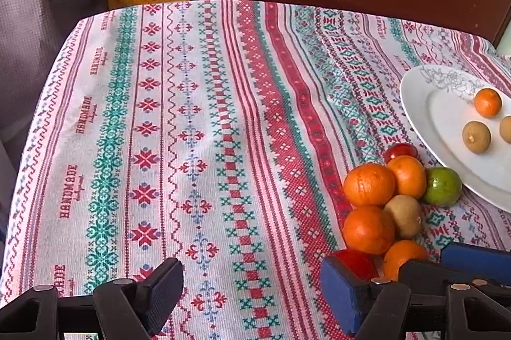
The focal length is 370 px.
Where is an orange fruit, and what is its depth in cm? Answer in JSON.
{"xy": [368, 228], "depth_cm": 19.9}
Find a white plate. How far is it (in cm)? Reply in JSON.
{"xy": [436, 94], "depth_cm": 33.1}
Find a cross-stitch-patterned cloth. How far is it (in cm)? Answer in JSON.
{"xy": [202, 134], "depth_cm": 25.7}
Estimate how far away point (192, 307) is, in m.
0.18
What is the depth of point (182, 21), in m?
0.34
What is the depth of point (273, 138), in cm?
26.6
